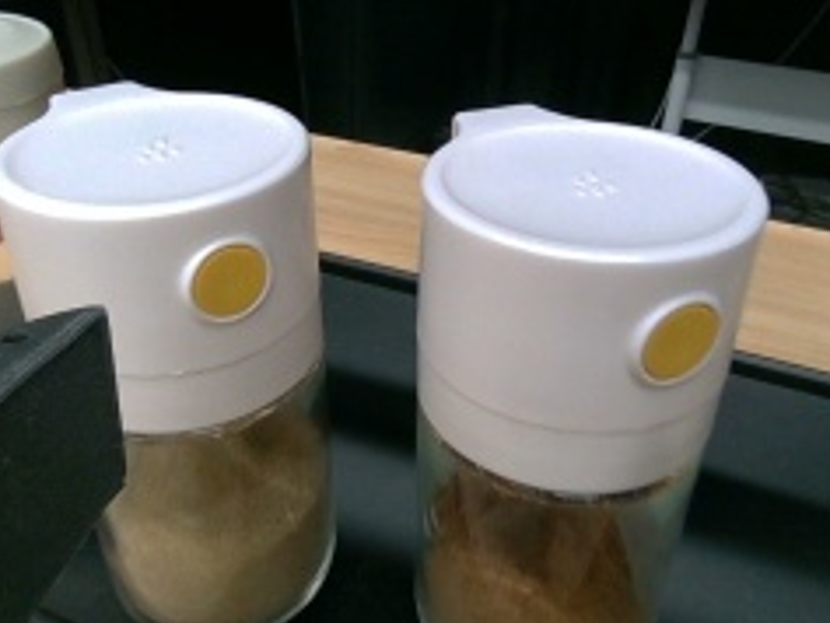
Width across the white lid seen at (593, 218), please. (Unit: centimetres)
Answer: My estimate is 5.2 centimetres.
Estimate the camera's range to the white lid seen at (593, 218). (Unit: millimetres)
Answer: Its depth is about 122 millimetres.
